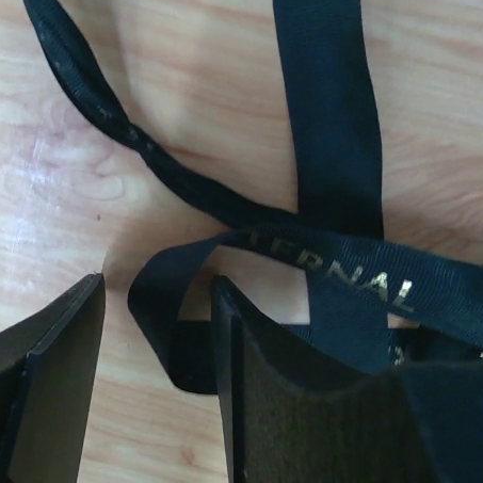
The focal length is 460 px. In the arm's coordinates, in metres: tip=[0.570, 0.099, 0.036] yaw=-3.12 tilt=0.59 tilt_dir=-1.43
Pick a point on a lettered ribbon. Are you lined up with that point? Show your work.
Lettered ribbon: pixel (344, 259)
Where the gripper would land: (155, 284)
Gap right in the image ≈ 0.055 m
Gap up in the image ≈ 0.015 m
Image right, in the arm's axes = (cos(yaw), sin(yaw)) = (cos(-3.12), sin(-3.12)) = (-1.000, -0.022)
Image up, in the arm's axes = (-sin(yaw), cos(yaw)) = (0.022, -1.000)
Move = gap right × image right + gap up × image up = 0.055 × (-1.000, -0.022) + 0.015 × (0.022, -1.000) = (-0.055, -0.016) m
New position = tip + move = (0.570, 0.099) + (-0.055, -0.016) = (0.515, 0.083) m
Distance to move = √((-0.055)² + (-0.016)²) = 0.057 m
Lined up (within 0.02 m)? 0.057 ≥ 0.02, so no
